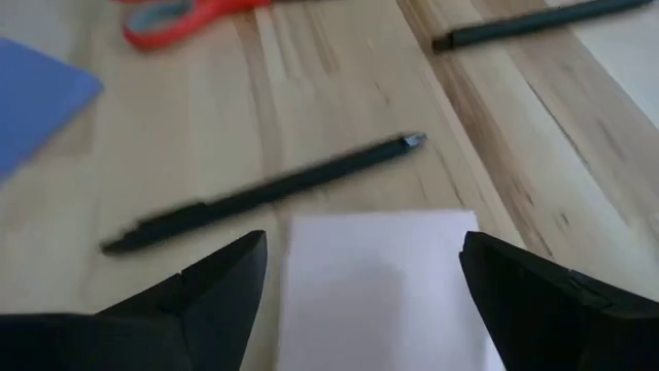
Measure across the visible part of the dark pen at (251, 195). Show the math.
True size: about 14.8 cm
Edge pixels: (102, 247), (426, 135)
Apparent size = sqrt((426 - 102)^2 + (247 - 135)^2) = 343 px
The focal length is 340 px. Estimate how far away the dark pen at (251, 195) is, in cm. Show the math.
Depth = focal length * true size / apparent size = 340 * 14.8 / 343 = 14.7 cm
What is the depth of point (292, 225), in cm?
14.4
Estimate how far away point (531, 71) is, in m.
0.18
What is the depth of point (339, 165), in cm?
14.9
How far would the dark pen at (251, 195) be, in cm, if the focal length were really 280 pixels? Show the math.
Depth = focal length * true size / apparent size = 280 * 14.8 / 343 = 12.1 cm
